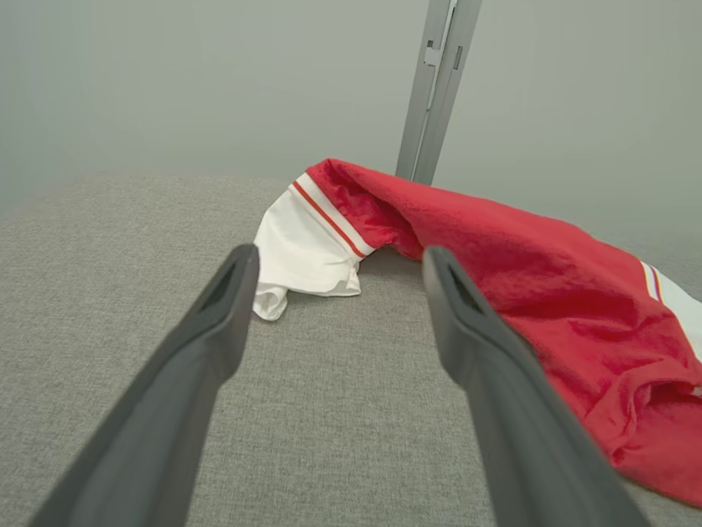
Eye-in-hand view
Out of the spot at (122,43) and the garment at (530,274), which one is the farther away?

spot at (122,43)

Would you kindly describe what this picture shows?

Two gripper fingers reach over a grey textured surface towards a crumpled red and white piece of cloth, with a pale wall and a metal post behind it.

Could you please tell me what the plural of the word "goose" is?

Geese

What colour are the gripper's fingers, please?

Dark grey

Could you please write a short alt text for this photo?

A crumpled cloth item lies on a grey textured surface in front of a gripper's two fingers.

